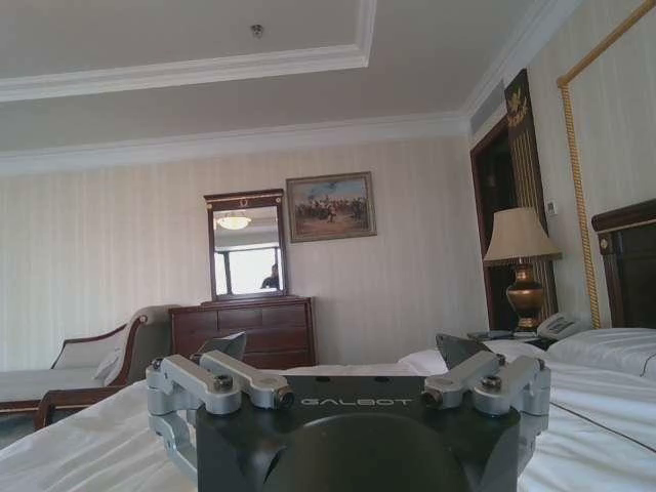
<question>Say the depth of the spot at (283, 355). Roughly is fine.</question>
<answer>120 in, roughly.</answer>
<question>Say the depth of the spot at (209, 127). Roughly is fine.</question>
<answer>138 in, roughly.</answer>
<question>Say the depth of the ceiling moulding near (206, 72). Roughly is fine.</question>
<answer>108 in, roughly.</answer>
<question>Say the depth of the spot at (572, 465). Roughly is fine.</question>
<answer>22 in, roughly.</answer>
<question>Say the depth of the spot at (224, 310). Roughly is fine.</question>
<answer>122 in, roughly.</answer>
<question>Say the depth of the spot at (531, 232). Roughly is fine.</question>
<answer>87 in, roughly.</answer>
